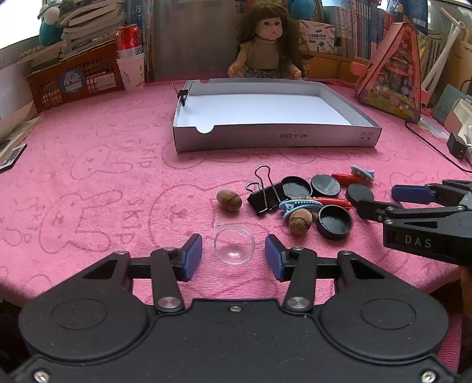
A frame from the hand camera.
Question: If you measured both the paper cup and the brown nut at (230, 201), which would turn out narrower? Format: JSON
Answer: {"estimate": "brown nut"}

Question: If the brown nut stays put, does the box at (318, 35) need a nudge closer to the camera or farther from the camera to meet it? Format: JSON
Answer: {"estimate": "closer"}

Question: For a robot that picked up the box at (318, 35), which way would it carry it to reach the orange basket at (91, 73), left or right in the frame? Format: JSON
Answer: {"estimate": "left"}

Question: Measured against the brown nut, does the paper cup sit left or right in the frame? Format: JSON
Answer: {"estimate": "left"}

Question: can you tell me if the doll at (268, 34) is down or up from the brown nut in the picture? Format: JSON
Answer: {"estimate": "up"}

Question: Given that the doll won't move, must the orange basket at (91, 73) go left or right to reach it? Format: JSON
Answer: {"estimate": "right"}

